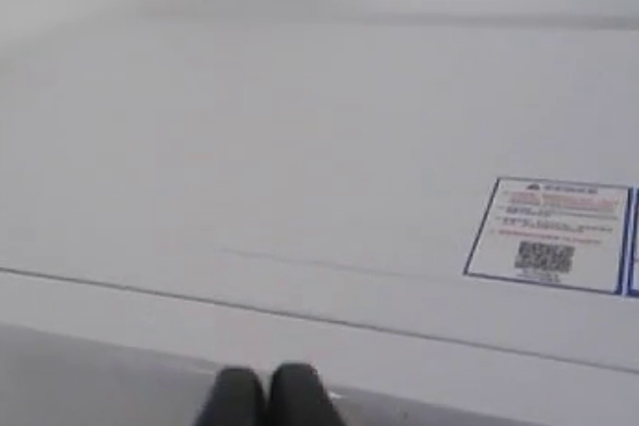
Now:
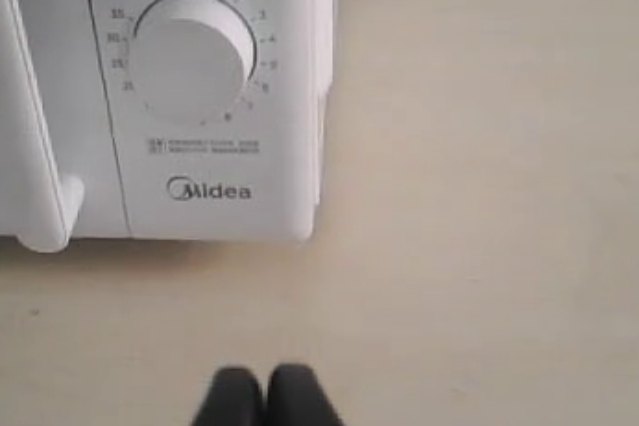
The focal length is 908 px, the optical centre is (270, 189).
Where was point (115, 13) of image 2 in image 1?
out of view
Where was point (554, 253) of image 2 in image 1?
out of view
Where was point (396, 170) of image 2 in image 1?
out of view
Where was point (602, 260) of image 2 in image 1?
out of view
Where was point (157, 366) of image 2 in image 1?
out of view
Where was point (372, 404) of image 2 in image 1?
out of view
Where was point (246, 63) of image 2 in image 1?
out of view
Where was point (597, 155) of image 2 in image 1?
out of view
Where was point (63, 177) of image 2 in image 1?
out of view
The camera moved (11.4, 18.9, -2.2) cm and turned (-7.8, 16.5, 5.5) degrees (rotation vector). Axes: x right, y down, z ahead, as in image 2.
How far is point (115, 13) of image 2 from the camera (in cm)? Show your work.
Same point in image 1: out of view, so can't triangulate
Depth by eye ≈ 32.5 cm
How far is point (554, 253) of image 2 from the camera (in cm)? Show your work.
Same point in image 1: out of view, so can't triangulate
Depth by eye ≈ 38.2 cm
